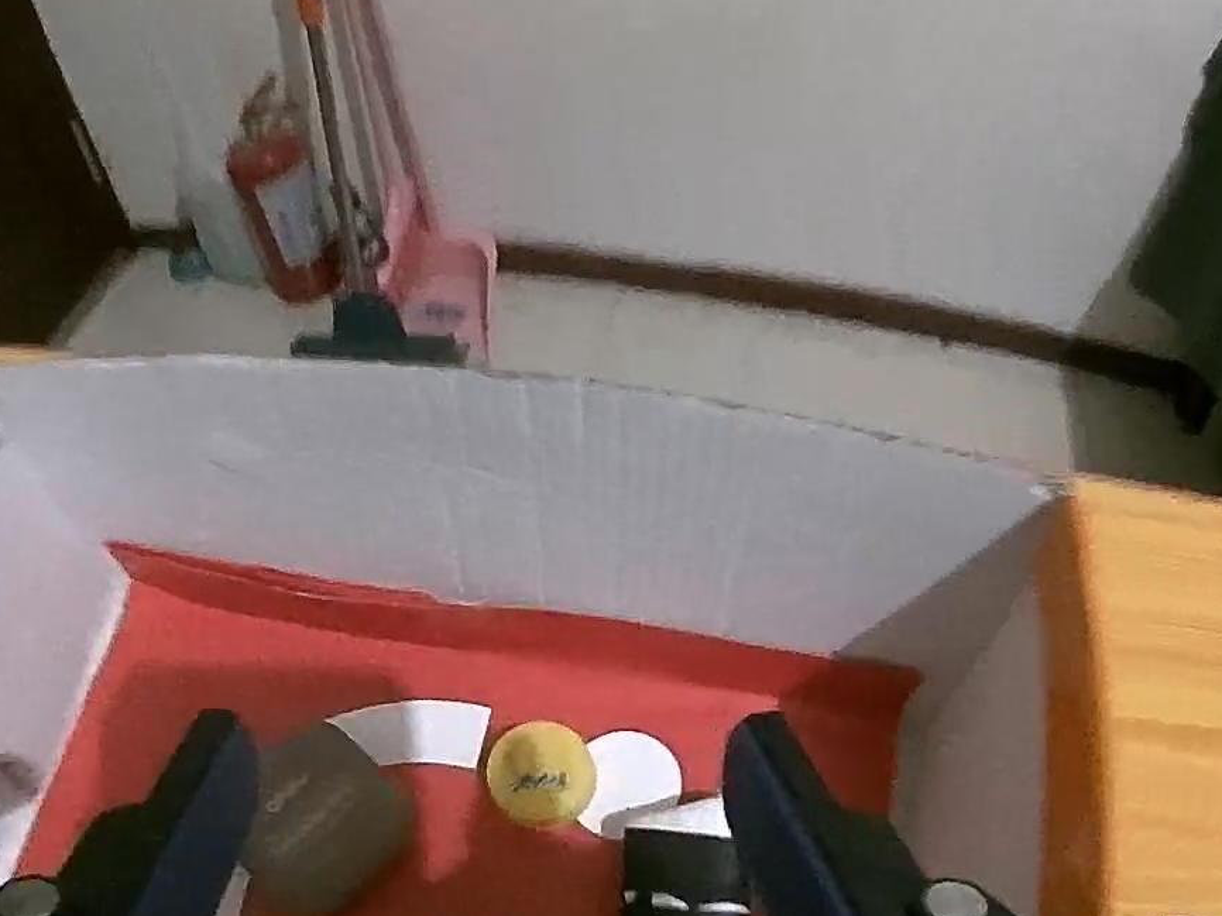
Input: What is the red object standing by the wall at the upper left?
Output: It is a fire extinguisher with a pale label.
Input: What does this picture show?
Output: It looks down past two dark gripper fingers into a white-walled cardboard enclosure with a red floor holding a few small objects, with cleaning tools and a fire extinguisher against the wall behind it.
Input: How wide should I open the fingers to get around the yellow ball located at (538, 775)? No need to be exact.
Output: Around 31 millimetres across.
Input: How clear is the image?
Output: Somewhat soft and grainy.
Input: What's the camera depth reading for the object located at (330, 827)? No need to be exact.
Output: About 211 millimetres from the camera.
